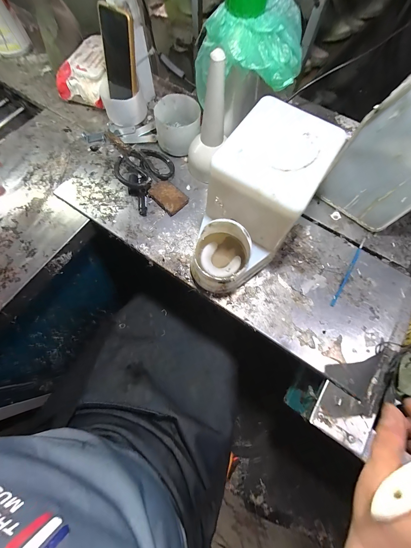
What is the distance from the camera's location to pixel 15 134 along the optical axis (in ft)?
1.698

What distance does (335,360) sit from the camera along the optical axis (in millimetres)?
350

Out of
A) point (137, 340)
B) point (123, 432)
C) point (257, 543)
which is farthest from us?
point (257, 543)

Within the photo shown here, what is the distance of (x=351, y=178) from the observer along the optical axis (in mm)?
383

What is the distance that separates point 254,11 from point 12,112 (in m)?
0.693

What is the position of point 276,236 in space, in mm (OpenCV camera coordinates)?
(102, -54, 315)

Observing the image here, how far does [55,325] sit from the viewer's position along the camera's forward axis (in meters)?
0.611

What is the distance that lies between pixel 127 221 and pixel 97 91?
338 millimetres

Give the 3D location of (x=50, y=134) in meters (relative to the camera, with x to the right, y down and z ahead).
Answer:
(-0.360, -0.324, 0.507)

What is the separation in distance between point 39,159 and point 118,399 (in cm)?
51.8

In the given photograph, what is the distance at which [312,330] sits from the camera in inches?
14.31

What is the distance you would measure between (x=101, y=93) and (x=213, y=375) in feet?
2.261

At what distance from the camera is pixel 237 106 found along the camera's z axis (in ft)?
1.302

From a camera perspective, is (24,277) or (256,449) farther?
(256,449)

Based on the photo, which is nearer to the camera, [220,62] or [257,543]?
[220,62]

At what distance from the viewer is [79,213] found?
425mm

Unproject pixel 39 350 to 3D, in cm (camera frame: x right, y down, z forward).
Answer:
(-46.7, 21.6, 61.5)

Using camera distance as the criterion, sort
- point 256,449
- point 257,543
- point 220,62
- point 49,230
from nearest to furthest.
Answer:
point 220,62 → point 49,230 → point 257,543 → point 256,449

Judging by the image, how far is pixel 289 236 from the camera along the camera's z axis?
41.2 centimetres

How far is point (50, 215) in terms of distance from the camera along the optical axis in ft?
1.389

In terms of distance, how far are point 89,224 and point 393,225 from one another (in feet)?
1.952

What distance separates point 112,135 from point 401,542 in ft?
2.273

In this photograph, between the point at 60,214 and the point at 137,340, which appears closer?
the point at 60,214
